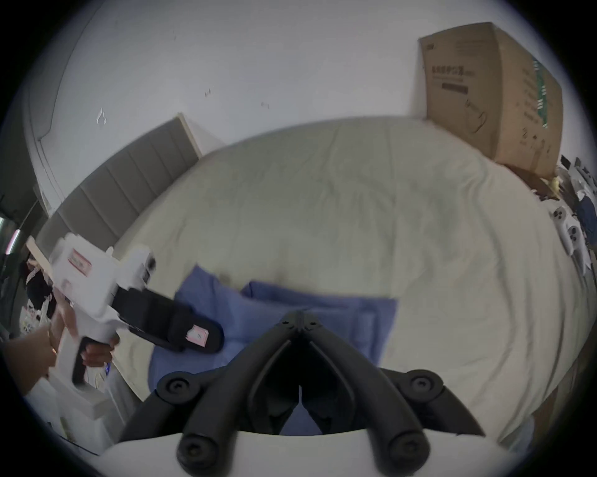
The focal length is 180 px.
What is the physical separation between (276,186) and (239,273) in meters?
0.217

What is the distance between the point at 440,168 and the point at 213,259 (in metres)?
0.497

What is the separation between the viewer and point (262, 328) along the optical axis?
0.513 ft

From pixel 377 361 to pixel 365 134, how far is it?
24.74 inches

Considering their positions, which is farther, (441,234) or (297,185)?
(297,185)

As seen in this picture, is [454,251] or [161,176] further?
[161,176]

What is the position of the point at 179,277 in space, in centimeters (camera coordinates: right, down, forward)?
(-20.6, 6.8, 25.8)

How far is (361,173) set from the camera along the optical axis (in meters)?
0.331

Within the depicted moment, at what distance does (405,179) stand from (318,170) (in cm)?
18.9

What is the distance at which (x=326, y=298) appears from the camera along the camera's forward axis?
178 mm

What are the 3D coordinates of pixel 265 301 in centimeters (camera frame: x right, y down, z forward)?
(-3.7, 7.0, 18.8)

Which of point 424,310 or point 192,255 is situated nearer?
point 424,310

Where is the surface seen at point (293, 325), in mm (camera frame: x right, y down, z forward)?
(-2, 47, 89)

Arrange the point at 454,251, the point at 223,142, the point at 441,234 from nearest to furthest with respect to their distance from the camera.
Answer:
the point at 454,251 → the point at 441,234 → the point at 223,142

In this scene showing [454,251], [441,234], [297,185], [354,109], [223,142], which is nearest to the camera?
[454,251]

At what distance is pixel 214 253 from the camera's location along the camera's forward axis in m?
0.276

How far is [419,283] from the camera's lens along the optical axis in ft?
0.525

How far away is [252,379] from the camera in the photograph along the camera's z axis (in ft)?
0.164

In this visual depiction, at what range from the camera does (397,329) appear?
0.138 m

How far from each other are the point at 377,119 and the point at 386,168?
579 millimetres

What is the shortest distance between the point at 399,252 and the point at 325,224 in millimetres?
110

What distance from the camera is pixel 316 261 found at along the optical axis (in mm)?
217
